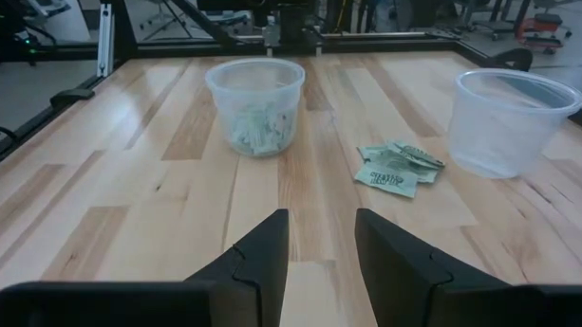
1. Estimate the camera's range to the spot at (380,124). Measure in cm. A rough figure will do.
around 42 cm
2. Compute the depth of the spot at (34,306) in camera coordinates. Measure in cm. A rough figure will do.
around 4 cm
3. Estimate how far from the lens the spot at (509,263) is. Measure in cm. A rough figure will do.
around 23 cm
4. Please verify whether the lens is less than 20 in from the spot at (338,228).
yes
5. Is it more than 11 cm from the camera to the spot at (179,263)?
yes
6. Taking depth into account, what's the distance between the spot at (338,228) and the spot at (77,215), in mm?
around 238 mm
